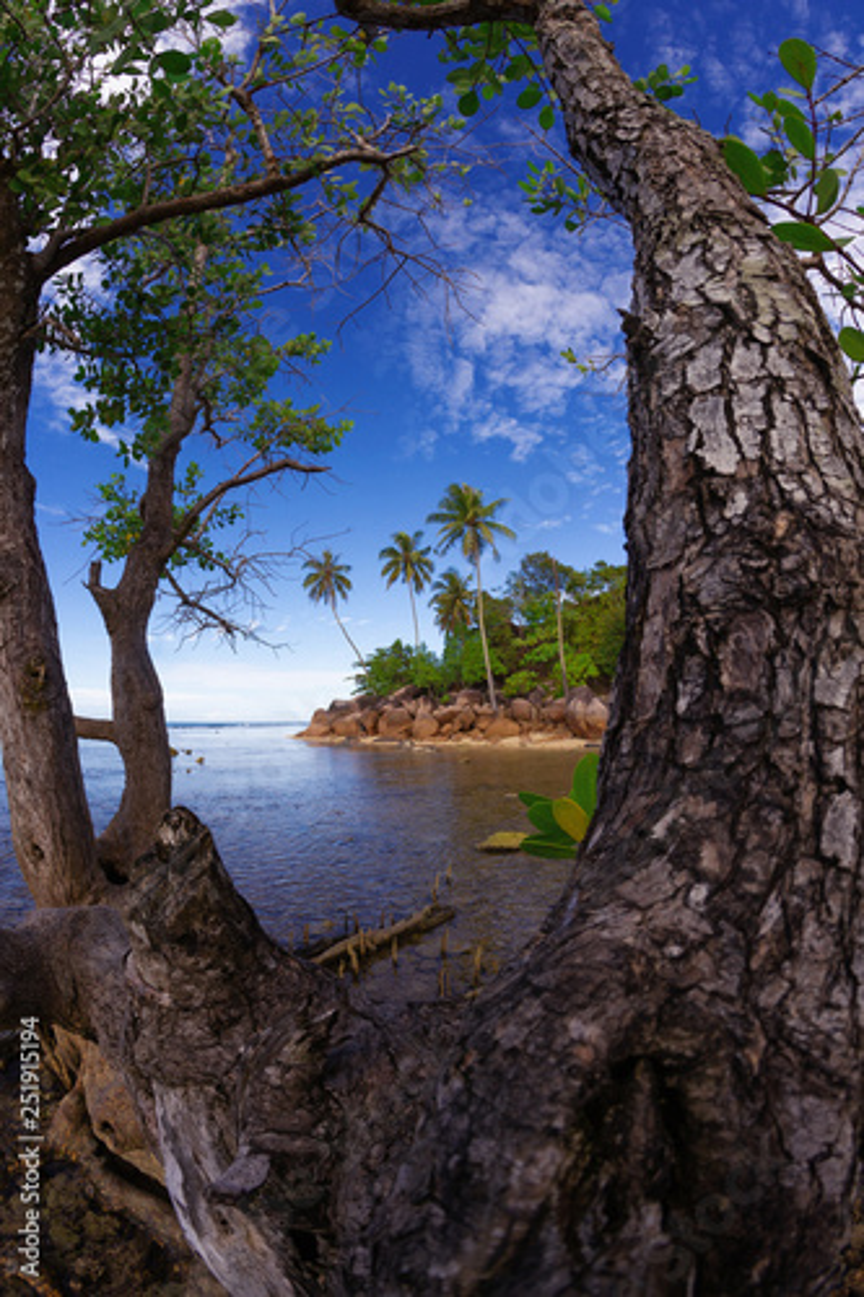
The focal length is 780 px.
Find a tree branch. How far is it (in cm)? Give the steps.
Pixel: (198, 203)
Edge pixels: (35, 258), (416, 146)
Apparent span = sqrt((416 - 35)^2 + (258 - 146)^2) = 397 px
Real span ≈ 198.1 cm
Distance from the camera = focal length * real span / apparent span = 780 * 198.1 / 397 = 389.2 cm
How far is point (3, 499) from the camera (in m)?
3.824
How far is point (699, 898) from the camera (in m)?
2.543
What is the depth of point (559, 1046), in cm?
250.8
